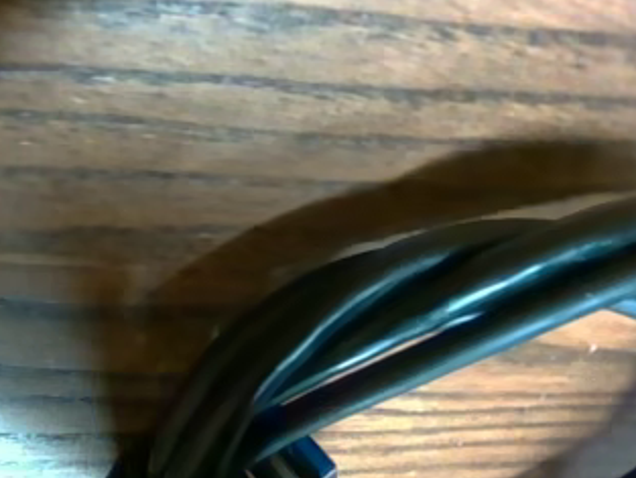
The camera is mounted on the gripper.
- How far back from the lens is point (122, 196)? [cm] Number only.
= 6
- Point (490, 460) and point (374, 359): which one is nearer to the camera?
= point (374, 359)
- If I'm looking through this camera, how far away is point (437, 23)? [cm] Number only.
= 7
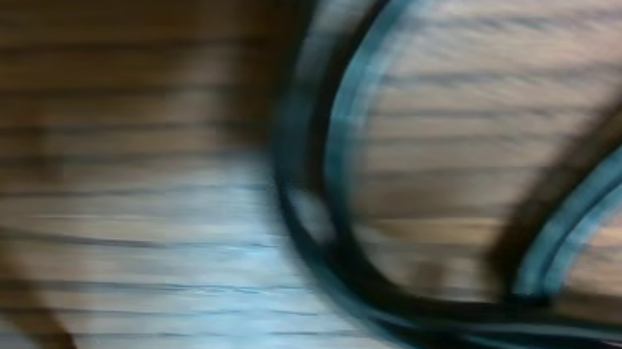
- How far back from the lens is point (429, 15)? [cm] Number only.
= 7
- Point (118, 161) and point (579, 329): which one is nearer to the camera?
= point (118, 161)
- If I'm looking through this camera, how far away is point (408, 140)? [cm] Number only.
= 8
